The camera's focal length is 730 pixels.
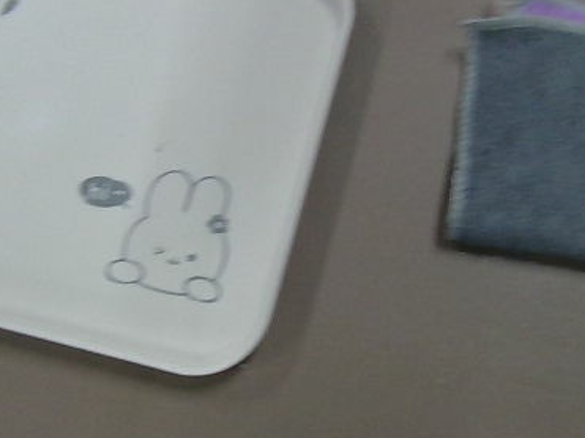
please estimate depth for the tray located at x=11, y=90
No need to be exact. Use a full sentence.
The scene depth at the tray located at x=11, y=90 is 40 cm.
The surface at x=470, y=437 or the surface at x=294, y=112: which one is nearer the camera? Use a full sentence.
Comparing the surface at x=470, y=437 with the surface at x=294, y=112, the nearer to the camera is the surface at x=470, y=437.
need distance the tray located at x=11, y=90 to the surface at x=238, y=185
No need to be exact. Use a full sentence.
The 3D distance between the tray located at x=11, y=90 and the surface at x=238, y=185 comes to 14 cm.
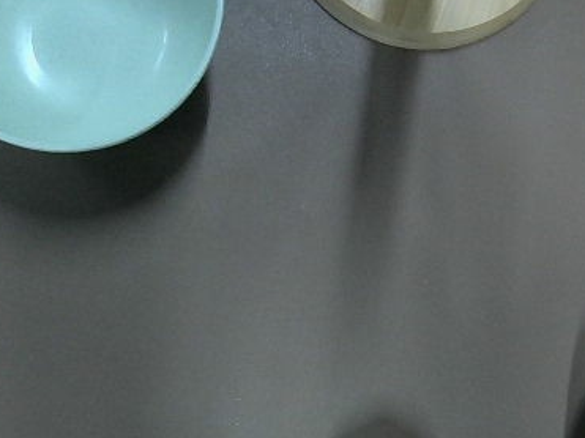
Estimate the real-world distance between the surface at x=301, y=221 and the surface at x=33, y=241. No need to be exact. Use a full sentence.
The distance separating the surface at x=301, y=221 and the surface at x=33, y=241 is roughly 13 cm.
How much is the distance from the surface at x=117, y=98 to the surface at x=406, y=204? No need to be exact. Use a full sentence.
As the crow flies, the surface at x=117, y=98 to the surface at x=406, y=204 is 15 cm.
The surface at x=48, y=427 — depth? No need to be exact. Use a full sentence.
The depth of the surface at x=48, y=427 is 35 cm.
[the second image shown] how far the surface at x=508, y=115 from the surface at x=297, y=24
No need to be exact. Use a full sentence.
As the crow flies, the surface at x=508, y=115 to the surface at x=297, y=24 is 12 cm.
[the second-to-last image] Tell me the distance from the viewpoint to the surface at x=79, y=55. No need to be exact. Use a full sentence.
In camera coordinates, the surface at x=79, y=55 has a depth of 40 cm.
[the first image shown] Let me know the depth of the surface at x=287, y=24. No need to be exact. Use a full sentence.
Along the camera's viewing axis, the surface at x=287, y=24 is 39 cm out.
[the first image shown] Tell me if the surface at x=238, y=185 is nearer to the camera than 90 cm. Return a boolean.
true
